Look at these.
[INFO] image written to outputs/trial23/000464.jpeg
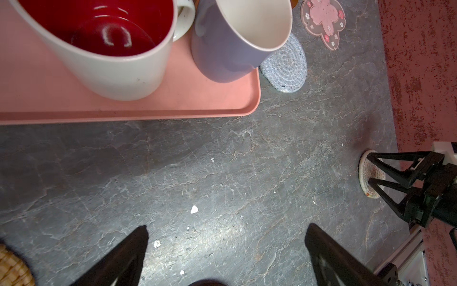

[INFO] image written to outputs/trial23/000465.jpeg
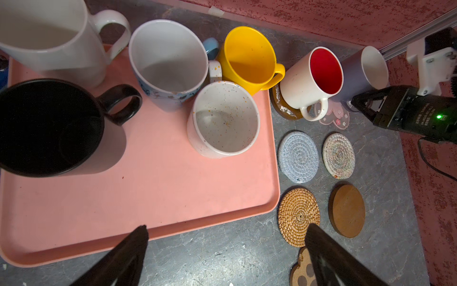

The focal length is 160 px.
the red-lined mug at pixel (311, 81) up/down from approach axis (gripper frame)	Up: 2.0 inches
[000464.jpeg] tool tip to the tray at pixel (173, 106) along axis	4.9 inches
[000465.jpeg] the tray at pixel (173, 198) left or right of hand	Left
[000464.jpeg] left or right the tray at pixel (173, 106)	Left
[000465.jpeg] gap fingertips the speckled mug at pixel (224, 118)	8.5 inches
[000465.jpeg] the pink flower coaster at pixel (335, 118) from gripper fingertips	17.0 inches
